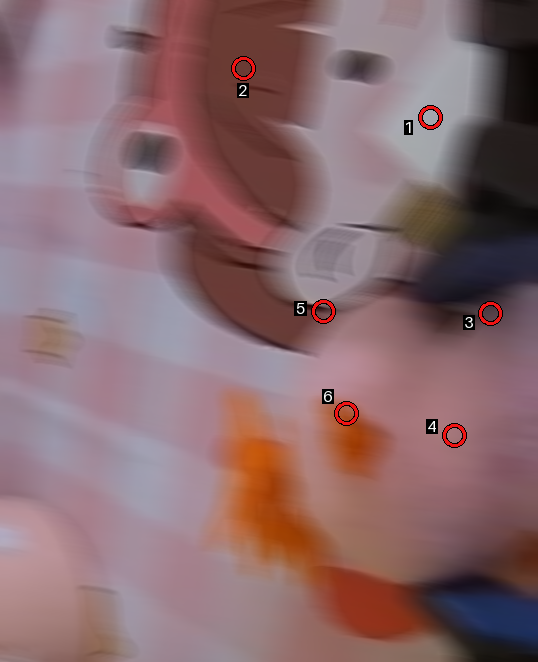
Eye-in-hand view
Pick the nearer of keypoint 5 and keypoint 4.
keypoint 4
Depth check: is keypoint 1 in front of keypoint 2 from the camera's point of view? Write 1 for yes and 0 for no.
1
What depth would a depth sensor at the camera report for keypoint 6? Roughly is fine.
0.13 m
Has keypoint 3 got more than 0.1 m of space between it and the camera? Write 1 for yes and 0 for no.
1
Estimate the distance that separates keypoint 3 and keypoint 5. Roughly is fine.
0.08 m
